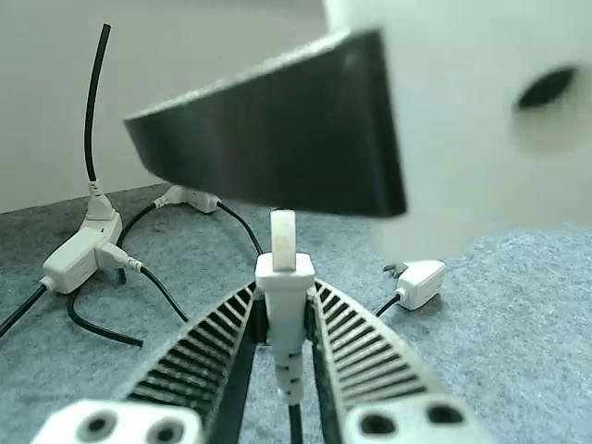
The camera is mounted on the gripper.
1. If I'm looking through this camera, how far away is the white two-prong plug seen at (x=283, y=273) (centimeters)?
11.6 centimetres
2. What is the direct line distance between the white two-prong plug seen at (x=283, y=273) and the point at (x=7, y=201) (centimeters)?
40.3 centimetres
3. Report the depth value at the point at (x=7, y=201). (Unit: centimeters)
40.7 centimetres
4. Does the point at (x=388, y=425) appear deeper in the image than the point at (x=37, y=252)? Reply YES or NO.
NO
5. Which of the point at (x=289, y=395) and the point at (x=417, y=285) is at the front, depth-wise?
The point at (x=289, y=395)
